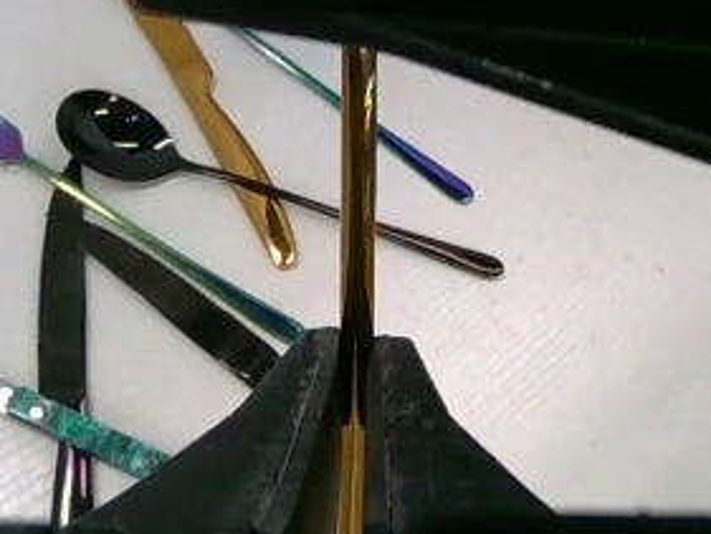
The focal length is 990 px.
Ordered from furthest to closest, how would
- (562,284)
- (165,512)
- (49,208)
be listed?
(562,284)
(49,208)
(165,512)

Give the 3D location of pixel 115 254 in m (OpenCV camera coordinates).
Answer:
(-0.103, -0.006, 0.427)

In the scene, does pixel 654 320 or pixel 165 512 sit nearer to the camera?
pixel 165 512

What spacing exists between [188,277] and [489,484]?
354mm

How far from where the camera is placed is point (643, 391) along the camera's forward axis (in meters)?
0.448

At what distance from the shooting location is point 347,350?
0.135 m

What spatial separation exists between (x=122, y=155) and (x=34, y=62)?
7.2 centimetres

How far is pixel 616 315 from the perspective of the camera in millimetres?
460

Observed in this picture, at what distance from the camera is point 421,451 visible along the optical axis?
9.7 centimetres

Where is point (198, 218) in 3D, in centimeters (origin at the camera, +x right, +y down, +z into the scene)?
(-6.9, -2.1, 44.3)

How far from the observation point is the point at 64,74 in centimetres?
45.8

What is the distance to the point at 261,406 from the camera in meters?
0.112

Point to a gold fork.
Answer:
(352, 203)

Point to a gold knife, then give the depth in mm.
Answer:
(191, 89), 464 mm

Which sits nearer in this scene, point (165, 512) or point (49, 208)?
point (165, 512)

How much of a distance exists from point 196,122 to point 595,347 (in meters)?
0.211

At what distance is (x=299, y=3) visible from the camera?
9.8 centimetres

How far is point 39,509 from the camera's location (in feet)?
1.265

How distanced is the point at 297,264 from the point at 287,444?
341 mm
